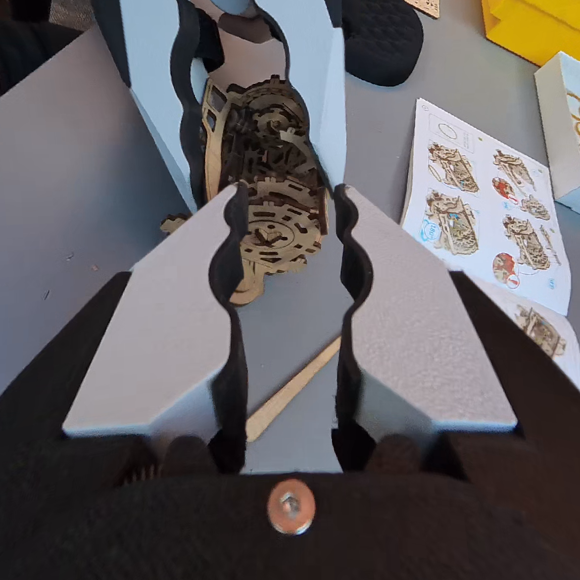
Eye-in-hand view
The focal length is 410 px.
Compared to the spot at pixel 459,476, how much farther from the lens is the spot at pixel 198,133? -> 4.3 inches.
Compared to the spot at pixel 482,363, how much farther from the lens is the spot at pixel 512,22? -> 12.1 inches.
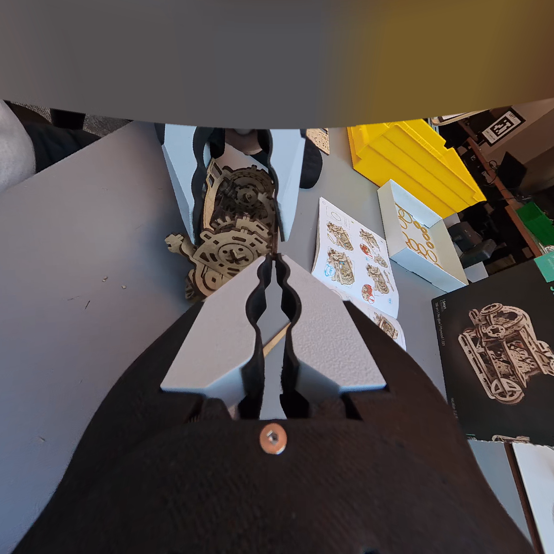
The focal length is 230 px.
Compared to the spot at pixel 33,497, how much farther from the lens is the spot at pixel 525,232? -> 57.6 inches.
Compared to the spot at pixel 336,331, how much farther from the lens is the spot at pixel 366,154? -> 14.0 inches.
